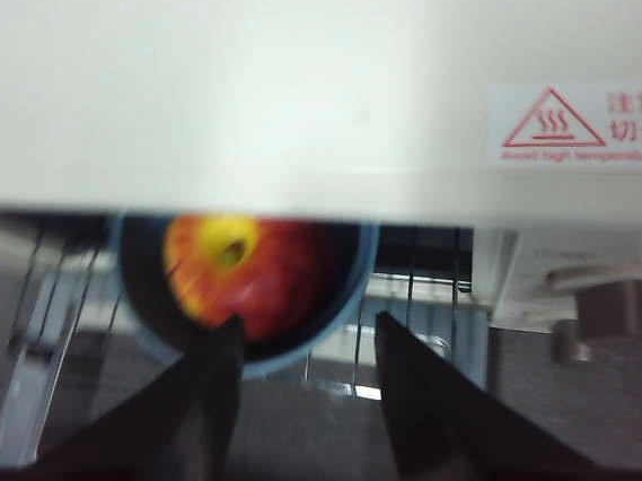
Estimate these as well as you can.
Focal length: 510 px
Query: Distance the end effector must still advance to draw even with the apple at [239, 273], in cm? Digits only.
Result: 8.5
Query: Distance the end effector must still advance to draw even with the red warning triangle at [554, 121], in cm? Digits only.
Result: 0.8
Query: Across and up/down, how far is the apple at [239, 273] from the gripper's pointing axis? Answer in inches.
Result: left: 1.1, down: 1.2
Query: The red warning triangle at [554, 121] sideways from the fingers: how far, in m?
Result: right: 0.054
